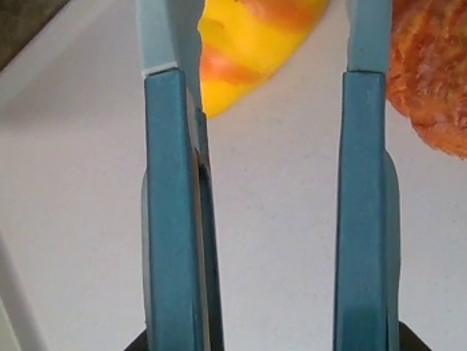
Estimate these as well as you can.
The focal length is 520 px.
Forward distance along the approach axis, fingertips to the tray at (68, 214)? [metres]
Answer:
0.178
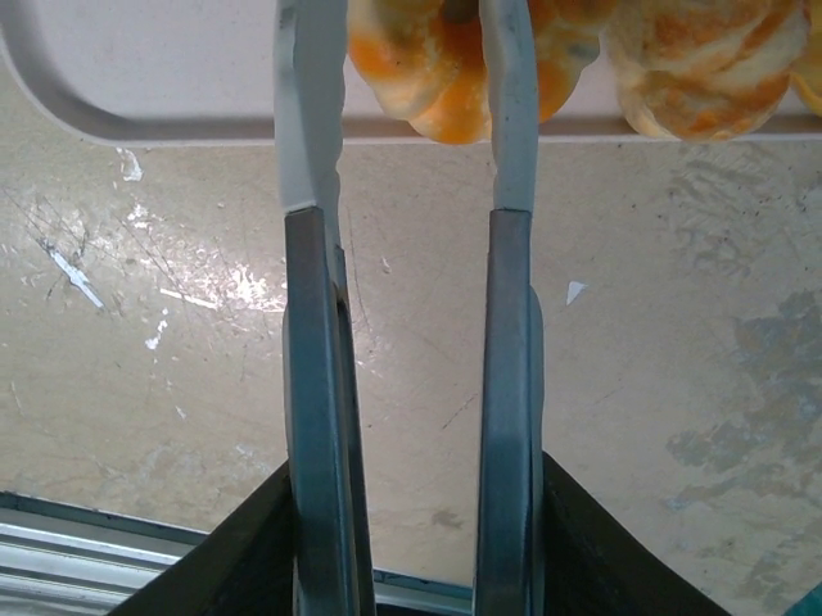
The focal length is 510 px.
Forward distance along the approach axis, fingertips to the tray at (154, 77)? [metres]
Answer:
0.144
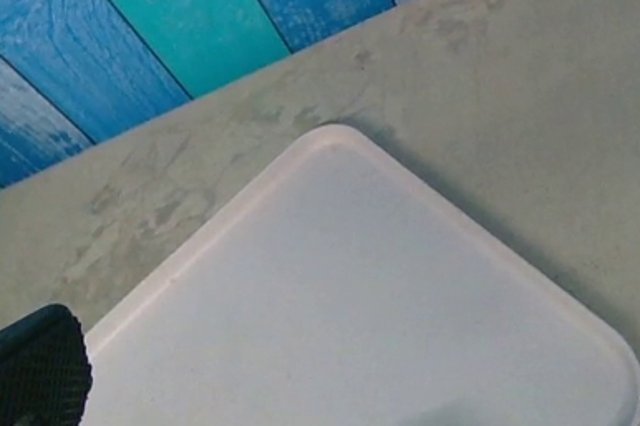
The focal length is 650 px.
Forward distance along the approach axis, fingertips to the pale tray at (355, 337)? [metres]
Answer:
0.193
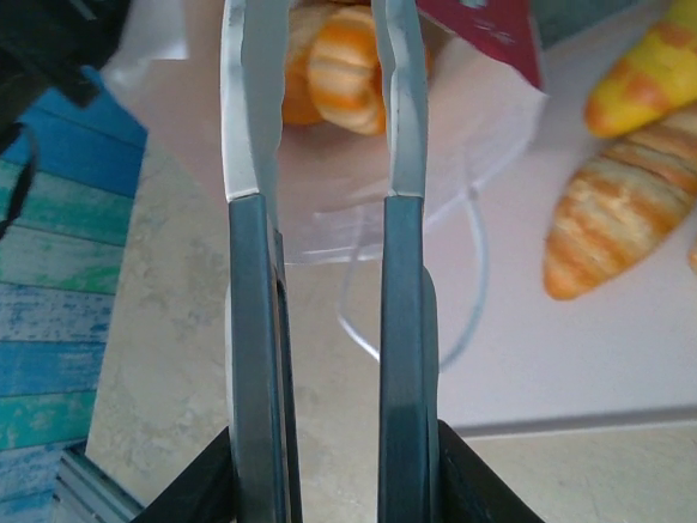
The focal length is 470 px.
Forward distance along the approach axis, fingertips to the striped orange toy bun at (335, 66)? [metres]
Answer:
0.294
